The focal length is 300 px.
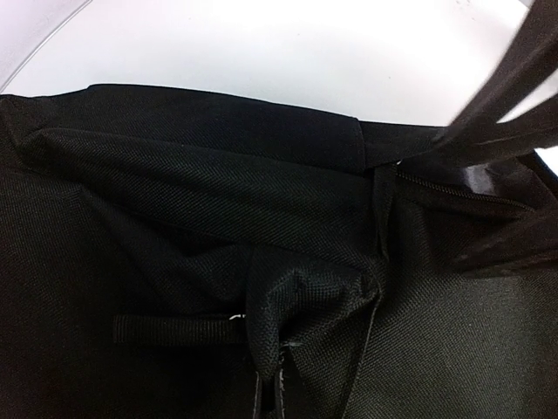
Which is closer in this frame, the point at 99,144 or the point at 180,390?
the point at 180,390

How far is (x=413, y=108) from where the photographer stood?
9.09 inches

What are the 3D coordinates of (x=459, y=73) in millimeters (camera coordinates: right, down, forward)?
(192, -133, 243)

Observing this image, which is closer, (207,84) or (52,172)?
(52,172)

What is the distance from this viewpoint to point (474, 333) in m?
0.094

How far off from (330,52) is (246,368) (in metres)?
0.262

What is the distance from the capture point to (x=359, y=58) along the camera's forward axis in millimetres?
246

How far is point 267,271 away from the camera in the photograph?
0.095 metres

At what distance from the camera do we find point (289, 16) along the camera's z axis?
0.263 metres

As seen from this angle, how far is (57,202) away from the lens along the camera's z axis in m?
0.113

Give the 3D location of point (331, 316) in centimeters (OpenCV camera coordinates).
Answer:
(2.0, 3.7, 9.1)

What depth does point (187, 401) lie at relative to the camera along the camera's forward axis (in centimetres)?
9.7

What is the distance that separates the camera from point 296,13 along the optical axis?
0.867 feet

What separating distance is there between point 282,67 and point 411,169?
0.172m

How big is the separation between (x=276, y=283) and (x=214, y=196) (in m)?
0.043

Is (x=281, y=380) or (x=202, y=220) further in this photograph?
(x=202, y=220)

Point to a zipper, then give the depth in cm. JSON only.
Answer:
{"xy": [462, 194], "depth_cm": 11.0}

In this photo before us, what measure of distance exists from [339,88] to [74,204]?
0.707 ft
